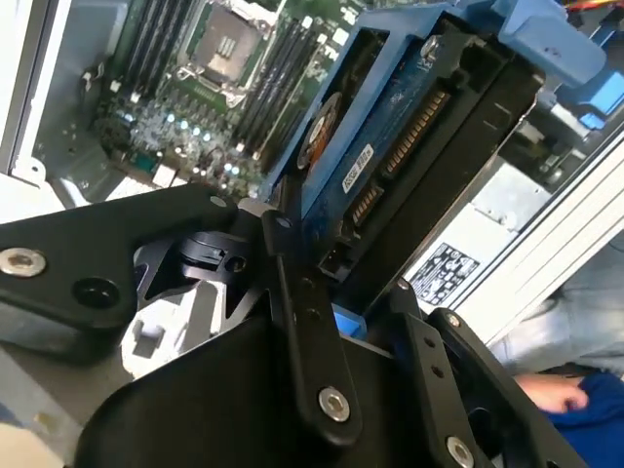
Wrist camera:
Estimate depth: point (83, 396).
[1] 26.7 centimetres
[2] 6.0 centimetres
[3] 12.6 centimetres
2
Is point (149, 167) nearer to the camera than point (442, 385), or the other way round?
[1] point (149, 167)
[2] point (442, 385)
2
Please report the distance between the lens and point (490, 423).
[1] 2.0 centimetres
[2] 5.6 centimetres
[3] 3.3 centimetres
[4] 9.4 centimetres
4
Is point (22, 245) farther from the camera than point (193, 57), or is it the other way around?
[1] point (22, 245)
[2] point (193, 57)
2
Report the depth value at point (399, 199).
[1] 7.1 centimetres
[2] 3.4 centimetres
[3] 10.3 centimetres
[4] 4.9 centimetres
3
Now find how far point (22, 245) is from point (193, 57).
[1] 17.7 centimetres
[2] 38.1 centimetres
2
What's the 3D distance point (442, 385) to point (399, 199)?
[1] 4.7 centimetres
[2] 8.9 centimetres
1
